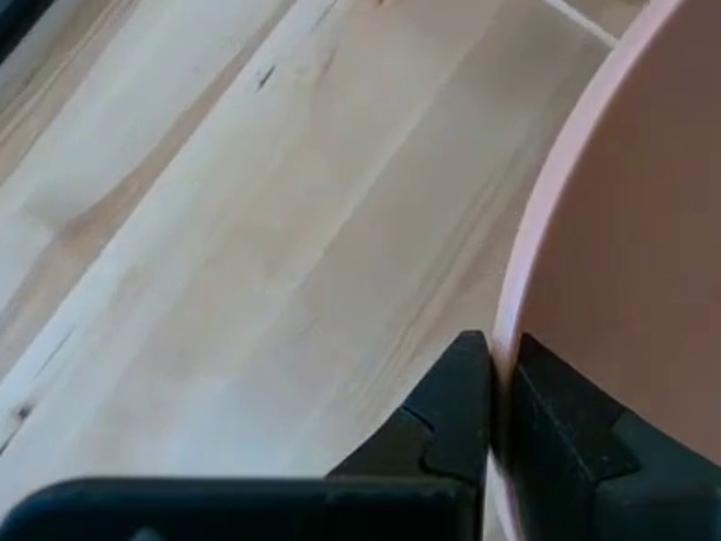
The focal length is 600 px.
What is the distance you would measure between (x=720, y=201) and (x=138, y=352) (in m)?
0.27

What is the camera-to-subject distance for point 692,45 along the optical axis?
3.85 inches

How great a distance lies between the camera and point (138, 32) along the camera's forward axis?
1.046ft

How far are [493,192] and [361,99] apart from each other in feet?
0.27

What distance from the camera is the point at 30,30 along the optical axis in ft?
1.05

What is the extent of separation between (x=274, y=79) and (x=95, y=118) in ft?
0.29

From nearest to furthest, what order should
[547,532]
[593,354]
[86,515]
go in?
1. [86,515]
2. [547,532]
3. [593,354]

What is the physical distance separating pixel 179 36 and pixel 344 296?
157 mm

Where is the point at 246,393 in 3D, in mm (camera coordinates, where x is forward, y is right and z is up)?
(306, -54, -60)

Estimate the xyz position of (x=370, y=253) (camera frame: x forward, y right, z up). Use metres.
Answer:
(0.307, 0.006, 0.009)

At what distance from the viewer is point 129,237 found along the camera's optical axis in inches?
12.32

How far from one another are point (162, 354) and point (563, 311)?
0.798ft

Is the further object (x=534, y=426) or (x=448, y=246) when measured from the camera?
(x=448, y=246)

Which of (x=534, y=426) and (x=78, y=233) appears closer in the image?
(x=534, y=426)

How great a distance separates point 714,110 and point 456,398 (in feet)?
0.25

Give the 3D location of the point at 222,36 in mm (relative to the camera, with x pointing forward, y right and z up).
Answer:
(317, -70, 120)

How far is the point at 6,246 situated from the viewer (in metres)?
0.32

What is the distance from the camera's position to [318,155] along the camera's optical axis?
31.1 cm

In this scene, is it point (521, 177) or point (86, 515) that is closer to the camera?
point (86, 515)

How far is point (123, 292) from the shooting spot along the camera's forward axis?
1.022 feet

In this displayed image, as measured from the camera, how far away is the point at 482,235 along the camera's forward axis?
1.001 ft

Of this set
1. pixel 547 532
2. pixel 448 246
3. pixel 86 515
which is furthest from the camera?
pixel 448 246

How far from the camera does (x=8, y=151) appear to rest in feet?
1.04
